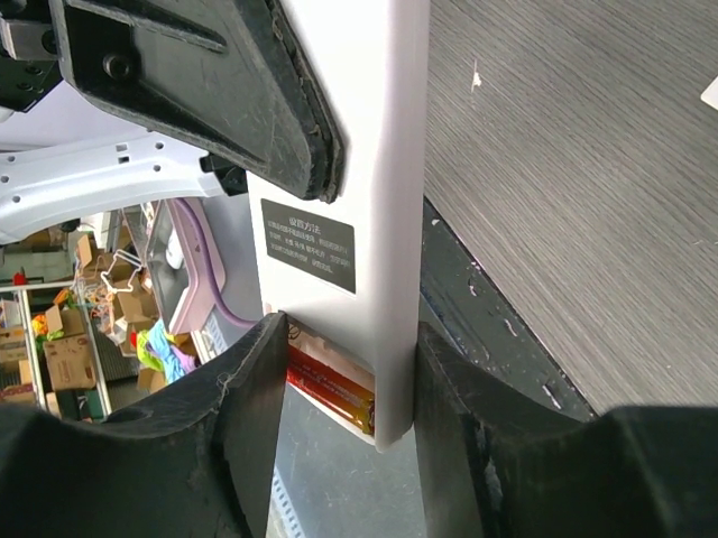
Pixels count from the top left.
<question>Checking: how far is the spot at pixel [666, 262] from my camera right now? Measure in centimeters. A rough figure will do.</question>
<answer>28 centimeters.</answer>
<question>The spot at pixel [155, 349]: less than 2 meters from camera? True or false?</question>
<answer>false</answer>
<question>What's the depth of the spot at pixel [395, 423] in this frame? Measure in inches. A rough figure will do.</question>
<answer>Maybe 5 inches.</answer>
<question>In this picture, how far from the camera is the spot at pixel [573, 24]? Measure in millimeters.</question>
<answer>About 306 millimeters from the camera.</answer>
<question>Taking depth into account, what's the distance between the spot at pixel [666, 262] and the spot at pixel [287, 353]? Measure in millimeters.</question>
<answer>Close to 242 millimeters.</answer>
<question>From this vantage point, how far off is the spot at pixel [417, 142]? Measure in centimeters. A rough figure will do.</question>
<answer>The camera is 10 centimeters from the spot at pixel [417, 142].</answer>
